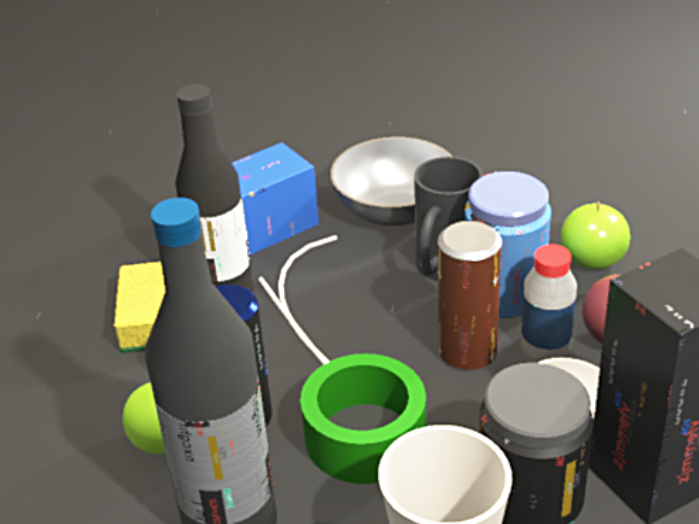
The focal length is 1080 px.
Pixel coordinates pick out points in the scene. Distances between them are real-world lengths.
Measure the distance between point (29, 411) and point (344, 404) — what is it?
0.286 m

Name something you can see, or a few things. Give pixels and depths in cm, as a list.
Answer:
- box [667, 382]: 75.2 cm
- bottle [212, 189]: 97.5 cm

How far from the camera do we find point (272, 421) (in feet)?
3.094

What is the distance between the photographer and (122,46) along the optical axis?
1.542 m

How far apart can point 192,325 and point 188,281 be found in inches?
1.28

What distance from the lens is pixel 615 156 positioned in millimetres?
1244

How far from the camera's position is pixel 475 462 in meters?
0.782

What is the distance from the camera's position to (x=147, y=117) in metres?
1.375

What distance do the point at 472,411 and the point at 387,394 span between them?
0.247ft

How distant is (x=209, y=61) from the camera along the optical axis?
1487 mm

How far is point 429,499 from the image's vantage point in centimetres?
81.1

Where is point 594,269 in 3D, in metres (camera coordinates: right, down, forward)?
(0.241, 0.007, 1.075)

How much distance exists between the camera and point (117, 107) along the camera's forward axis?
1.400 metres

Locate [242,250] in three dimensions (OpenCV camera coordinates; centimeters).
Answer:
(-10.3, -1.1, 103.4)
